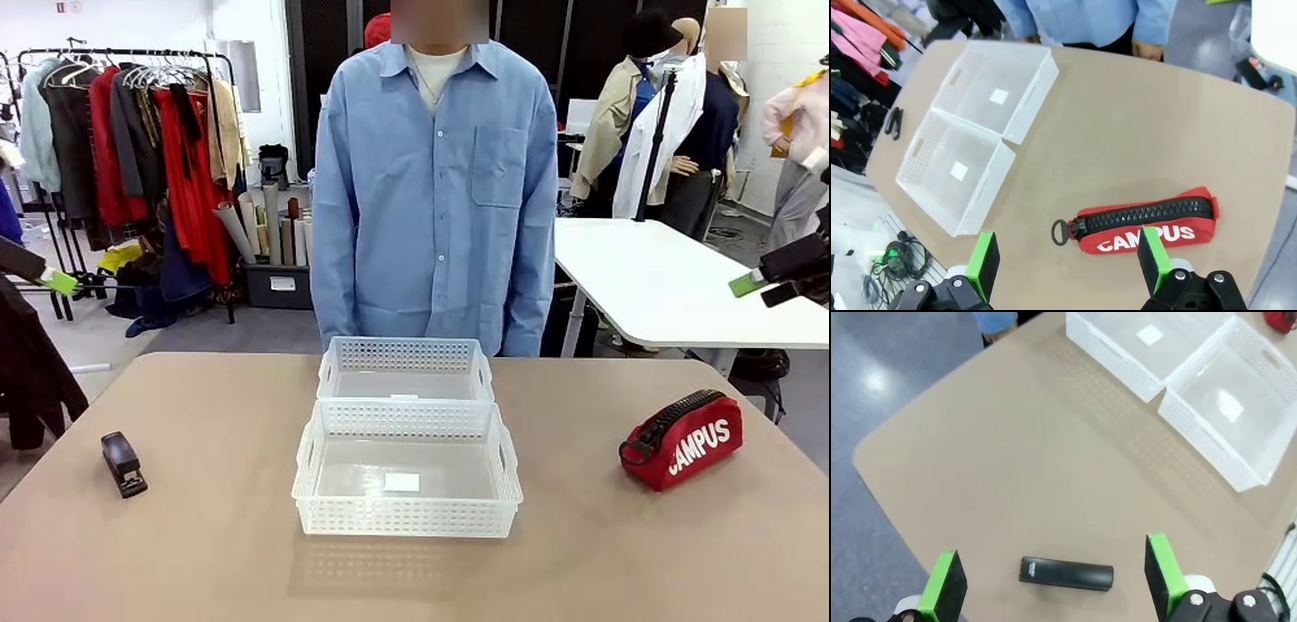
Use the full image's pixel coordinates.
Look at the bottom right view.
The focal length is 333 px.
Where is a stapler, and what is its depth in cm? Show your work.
Location: (1066, 573)
Opposite edges: (1019, 569), (1113, 579)
Size in pixels = √((1113 − 1019)² + (579 − 569)²) = 95 px
Actual size ≈ 11.5 cm
Depth = focal length × actual size / size in pixels = 333 × 11.5 / 95 = 40.3 cm
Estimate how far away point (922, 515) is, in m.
0.452
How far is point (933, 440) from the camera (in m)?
0.496
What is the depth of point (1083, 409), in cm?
52.0
